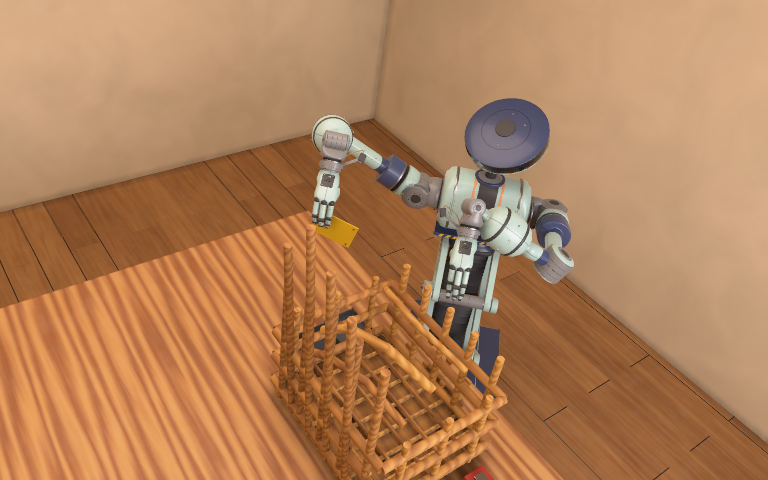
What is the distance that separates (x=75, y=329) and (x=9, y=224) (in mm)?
1698

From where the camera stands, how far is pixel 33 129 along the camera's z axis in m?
3.44

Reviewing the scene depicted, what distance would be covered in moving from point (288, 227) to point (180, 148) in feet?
5.39

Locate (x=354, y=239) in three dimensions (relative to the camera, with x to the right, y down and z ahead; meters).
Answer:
(-0.159, -0.003, 3.786)

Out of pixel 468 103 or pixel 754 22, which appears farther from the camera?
pixel 468 103

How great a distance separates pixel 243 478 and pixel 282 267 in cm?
83.2

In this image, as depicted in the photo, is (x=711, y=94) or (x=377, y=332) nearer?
(x=377, y=332)

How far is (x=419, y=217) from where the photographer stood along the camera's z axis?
4.01 metres

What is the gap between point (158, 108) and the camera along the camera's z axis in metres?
3.78

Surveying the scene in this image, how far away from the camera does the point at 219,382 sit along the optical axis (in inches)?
81.54

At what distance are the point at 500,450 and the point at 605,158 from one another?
1.79m

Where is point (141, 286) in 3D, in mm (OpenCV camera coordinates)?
(-805, 154, 2328)

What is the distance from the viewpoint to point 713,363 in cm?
318.2

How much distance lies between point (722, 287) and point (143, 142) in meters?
2.99

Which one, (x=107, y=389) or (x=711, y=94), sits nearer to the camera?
(x=107, y=389)

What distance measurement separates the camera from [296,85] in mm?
4245

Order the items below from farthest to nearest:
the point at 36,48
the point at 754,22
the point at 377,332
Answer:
the point at 36,48, the point at 754,22, the point at 377,332

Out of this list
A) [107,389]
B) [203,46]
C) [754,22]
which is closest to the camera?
[107,389]

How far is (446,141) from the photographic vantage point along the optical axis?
13.943ft

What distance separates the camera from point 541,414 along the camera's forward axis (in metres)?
3.04

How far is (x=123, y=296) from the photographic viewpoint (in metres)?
2.28

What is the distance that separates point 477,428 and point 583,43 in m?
2.09

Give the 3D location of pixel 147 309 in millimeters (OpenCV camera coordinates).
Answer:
(-760, 223, 2254)
